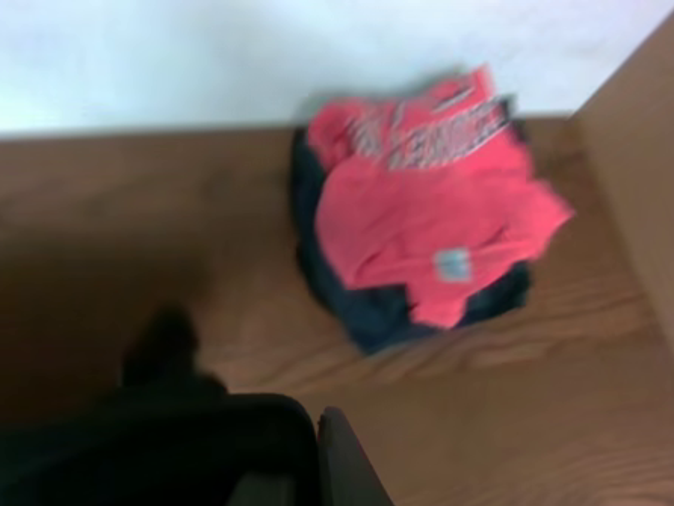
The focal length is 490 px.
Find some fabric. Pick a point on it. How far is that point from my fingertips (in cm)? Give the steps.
Where the fingertips would meet: pixel (302, 449), depth ≈ 9.5 cm
Fabric: pixel (437, 210), depth ≈ 51.1 cm
Ahead = object depth - fingertip depth = 51.1 - 9.5 = 41.6 cm
Right of the fingertips ≈ 14.0 cm
Down from the fingertips ≈ -9.6 cm
Straight-line distance = √(ahead² + right² + down²) = √(41.6² + 14.0² + (-9.6)²) = 44.9 cm
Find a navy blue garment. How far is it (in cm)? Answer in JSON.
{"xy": [371, 310], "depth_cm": 50.3}
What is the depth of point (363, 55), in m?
0.557
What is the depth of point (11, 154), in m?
0.586
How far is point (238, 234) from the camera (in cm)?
58.7
